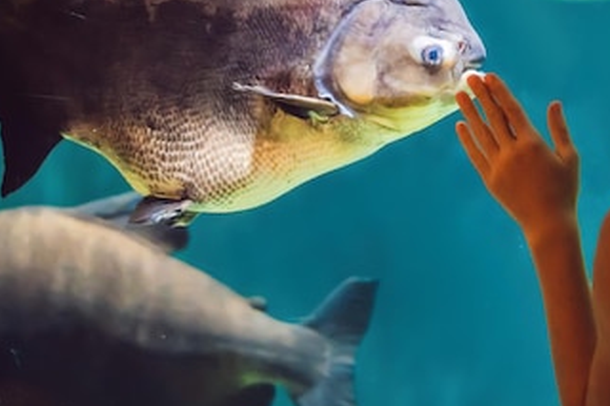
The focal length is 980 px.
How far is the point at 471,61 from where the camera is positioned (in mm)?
1502

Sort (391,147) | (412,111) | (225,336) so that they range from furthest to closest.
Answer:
(391,147) > (225,336) > (412,111)

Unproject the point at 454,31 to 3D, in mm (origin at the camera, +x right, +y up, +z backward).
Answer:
(233, 268, -1503)

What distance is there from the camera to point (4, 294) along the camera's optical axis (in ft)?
9.77

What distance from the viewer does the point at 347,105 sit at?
151cm

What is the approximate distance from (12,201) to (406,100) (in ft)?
9.90

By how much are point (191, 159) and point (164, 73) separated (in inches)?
5.9

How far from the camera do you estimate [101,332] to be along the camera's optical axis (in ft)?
9.81

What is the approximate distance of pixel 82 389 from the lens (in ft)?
9.82

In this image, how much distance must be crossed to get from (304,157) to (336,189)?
3.27 metres

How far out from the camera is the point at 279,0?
5.20 ft

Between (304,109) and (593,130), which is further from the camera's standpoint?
(593,130)

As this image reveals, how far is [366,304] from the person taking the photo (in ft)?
10.4

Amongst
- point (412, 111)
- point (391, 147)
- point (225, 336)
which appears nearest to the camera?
point (412, 111)

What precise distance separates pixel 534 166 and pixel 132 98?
694mm

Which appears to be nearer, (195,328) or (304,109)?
(304,109)

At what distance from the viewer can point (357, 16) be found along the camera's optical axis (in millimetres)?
1540

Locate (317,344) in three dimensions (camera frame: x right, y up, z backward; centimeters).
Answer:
(4, -43, -308)

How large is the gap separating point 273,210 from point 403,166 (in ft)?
2.80

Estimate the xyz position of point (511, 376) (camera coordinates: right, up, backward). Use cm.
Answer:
(112, -94, -528)

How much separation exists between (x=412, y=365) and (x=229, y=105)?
3.77m

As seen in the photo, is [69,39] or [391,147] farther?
[391,147]

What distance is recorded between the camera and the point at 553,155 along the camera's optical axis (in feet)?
4.49
